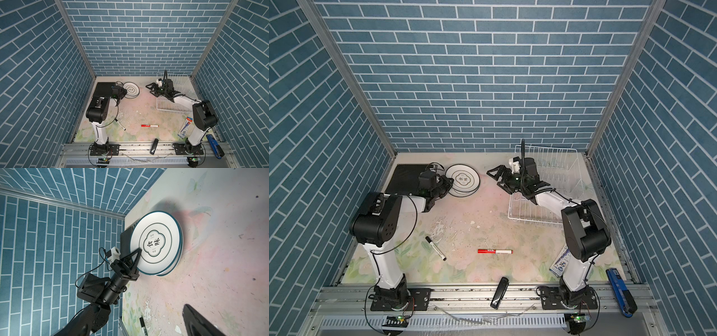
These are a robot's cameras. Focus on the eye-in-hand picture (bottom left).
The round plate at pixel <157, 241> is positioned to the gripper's right.
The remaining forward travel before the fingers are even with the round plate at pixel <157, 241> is 0.202m.
